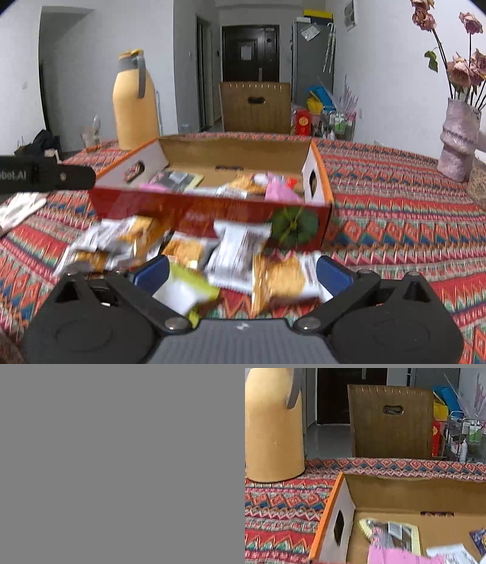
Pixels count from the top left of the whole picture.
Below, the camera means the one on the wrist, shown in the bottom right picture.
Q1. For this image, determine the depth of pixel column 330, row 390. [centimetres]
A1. ~476.4 centimetres

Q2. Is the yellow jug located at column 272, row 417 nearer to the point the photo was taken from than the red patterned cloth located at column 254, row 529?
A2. no

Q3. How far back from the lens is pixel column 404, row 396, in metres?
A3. ~1.238 metres

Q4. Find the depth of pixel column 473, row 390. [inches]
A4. ~97.0 inches

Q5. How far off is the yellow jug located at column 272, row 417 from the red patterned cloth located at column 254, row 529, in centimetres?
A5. ~24.0 centimetres

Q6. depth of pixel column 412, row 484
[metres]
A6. ~0.447 metres

